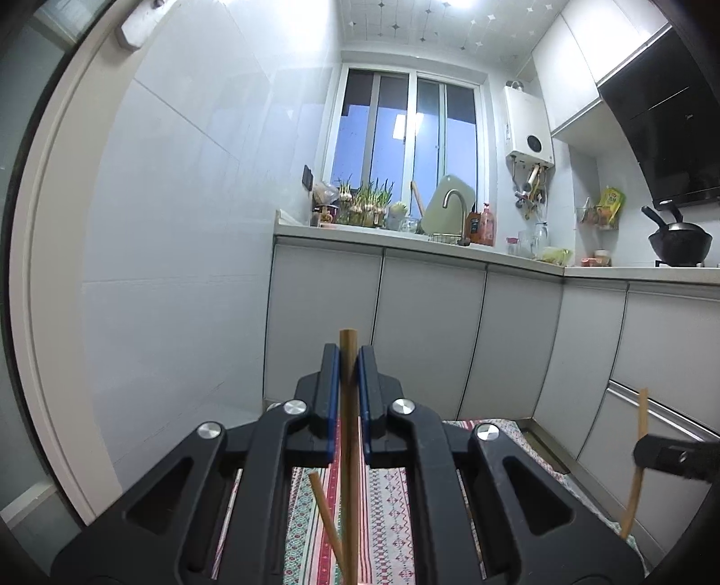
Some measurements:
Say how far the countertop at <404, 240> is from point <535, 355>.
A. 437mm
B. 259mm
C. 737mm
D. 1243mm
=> C
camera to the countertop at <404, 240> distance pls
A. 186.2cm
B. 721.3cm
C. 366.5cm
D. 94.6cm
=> D
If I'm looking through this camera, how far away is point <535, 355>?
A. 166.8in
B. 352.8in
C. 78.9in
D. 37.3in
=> D
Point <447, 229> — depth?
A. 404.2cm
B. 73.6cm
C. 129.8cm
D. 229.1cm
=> C
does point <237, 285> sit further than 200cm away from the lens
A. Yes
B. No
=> B
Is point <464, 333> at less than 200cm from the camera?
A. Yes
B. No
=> A
